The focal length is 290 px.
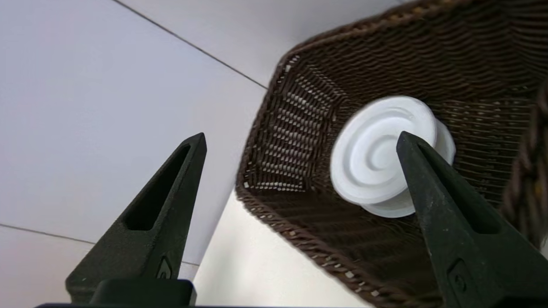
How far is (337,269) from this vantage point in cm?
18.3

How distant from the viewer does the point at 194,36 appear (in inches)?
19.21

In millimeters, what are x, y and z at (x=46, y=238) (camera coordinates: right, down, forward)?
(-374, 139, 473)

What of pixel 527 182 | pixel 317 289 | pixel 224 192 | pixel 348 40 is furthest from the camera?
pixel 224 192

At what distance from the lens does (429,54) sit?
232 millimetres

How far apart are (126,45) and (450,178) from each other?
1.700ft

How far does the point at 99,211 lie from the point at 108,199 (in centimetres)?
2.5

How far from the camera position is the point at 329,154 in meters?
0.375

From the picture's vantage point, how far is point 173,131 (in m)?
0.540

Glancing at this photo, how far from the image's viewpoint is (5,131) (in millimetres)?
420

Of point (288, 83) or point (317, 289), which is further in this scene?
point (288, 83)

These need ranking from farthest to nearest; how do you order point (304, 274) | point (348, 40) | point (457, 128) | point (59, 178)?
point (59, 178) > point (304, 274) > point (348, 40) > point (457, 128)

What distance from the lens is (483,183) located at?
0.715 ft

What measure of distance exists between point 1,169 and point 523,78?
0.630 m

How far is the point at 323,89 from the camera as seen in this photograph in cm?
37.7

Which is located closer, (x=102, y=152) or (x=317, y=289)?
(x=317, y=289)

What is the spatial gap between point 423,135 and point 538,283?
0.609 feet

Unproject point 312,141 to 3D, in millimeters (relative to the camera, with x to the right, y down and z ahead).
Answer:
(52, -17, 387)

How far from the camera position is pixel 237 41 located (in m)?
0.442

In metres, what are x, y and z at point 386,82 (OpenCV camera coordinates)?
(0.117, -0.075, 0.299)

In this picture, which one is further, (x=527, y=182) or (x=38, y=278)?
(x=38, y=278)

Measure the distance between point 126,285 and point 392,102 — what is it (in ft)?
0.850

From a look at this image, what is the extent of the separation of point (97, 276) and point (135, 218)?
2.0cm
